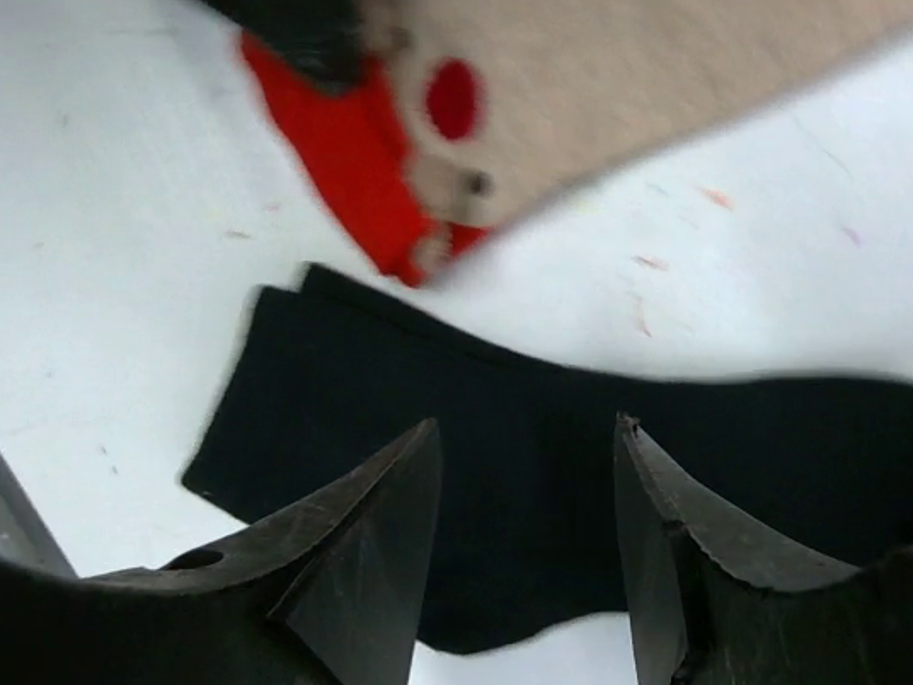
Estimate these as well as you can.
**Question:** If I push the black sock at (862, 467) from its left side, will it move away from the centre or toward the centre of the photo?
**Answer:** away from the centre

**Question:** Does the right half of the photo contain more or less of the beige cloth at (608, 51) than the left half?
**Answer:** more

